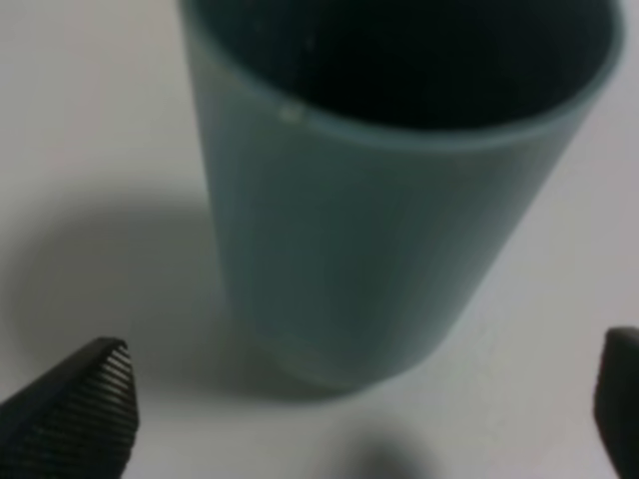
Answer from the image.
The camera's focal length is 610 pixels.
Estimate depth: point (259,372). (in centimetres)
16.7 centimetres or so.
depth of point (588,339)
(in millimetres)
It's roughly 178 millimetres from the lens.
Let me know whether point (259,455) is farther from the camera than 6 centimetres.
Yes
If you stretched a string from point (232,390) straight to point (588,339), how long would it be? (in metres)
It's about 0.103 metres.
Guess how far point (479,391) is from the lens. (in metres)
Maybe 0.170 metres.
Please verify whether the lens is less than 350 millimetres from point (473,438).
Yes
